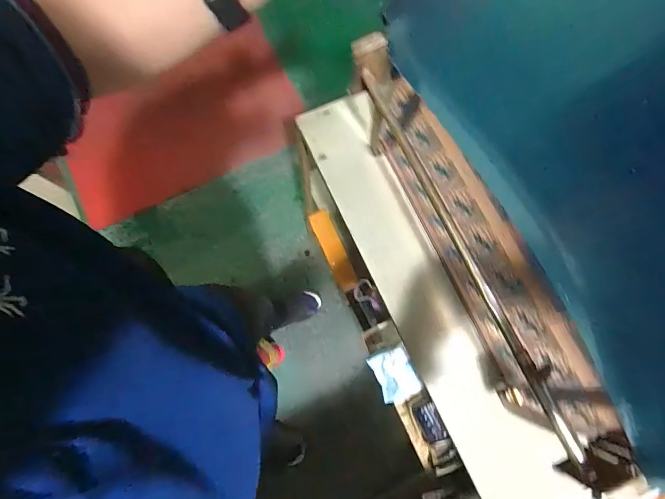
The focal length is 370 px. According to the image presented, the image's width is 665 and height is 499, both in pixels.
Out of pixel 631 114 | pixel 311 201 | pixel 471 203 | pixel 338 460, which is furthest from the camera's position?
pixel 338 460

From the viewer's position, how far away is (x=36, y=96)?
269 mm

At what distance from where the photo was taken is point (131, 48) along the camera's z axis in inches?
11.73

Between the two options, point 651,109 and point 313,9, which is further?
point 313,9

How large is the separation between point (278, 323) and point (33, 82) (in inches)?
46.04

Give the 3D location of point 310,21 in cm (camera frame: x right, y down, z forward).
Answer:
(-8.7, -89.9, 144.6)

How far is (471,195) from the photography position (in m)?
0.419

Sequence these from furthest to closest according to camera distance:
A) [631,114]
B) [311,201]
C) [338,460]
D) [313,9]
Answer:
[313,9], [338,460], [311,201], [631,114]

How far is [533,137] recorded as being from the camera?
692mm

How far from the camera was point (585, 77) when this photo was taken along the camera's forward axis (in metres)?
0.593

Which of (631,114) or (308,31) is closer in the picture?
(631,114)

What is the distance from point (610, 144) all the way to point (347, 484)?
1176 mm

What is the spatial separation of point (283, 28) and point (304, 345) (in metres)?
1.259

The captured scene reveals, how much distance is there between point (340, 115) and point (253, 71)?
122.6cm

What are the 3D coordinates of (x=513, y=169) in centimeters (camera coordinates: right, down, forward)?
(36.2, -16.0, 73.3)

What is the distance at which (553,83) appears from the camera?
62.0 centimetres

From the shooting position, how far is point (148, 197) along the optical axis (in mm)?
1607

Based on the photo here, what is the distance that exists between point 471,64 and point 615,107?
0.849 ft

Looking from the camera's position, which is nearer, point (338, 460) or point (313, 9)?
point (338, 460)

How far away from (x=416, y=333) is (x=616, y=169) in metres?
0.477

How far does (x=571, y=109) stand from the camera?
64.5cm

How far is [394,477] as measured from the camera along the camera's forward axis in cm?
116.3

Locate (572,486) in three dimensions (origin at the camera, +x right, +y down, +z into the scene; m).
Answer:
(0.340, 0.335, 0.517)
